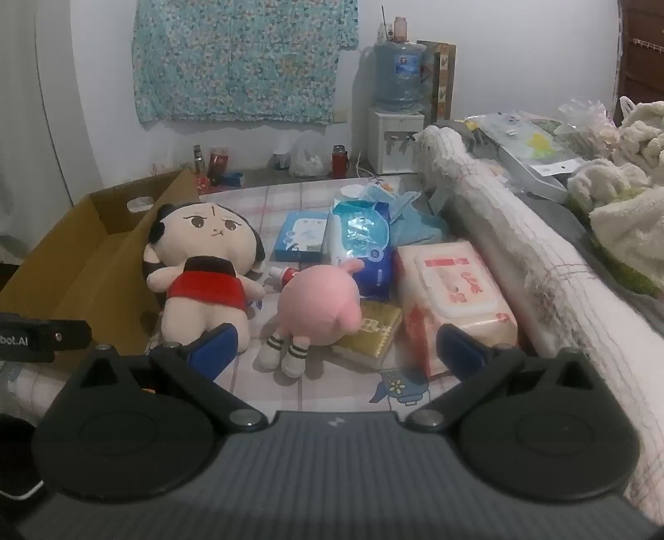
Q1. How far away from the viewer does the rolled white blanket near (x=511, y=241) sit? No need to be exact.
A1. In camera coordinates, the rolled white blanket near (x=511, y=241) has a depth of 13 inches.

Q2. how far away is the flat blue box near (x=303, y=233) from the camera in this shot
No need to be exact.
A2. Measured from the camera, the flat blue box near (x=303, y=233) is 19 inches away.

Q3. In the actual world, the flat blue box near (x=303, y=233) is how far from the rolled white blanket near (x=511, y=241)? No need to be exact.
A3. A string stretched from the flat blue box near (x=303, y=233) to the rolled white blanket near (x=511, y=241) would measure 12 inches.

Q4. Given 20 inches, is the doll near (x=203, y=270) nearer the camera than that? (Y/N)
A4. Y

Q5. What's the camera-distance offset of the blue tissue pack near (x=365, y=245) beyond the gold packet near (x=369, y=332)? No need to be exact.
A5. Seen from the camera, the blue tissue pack near (x=365, y=245) lies further off than the gold packet near (x=369, y=332) by about 3 inches.

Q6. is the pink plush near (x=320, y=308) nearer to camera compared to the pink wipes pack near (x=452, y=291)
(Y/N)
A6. Y

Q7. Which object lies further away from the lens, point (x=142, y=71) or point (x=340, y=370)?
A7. Between point (x=142, y=71) and point (x=340, y=370), the more distant from the lens is point (x=142, y=71).

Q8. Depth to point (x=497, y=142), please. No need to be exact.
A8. The distance from the camera to point (x=497, y=142) is 20 inches.

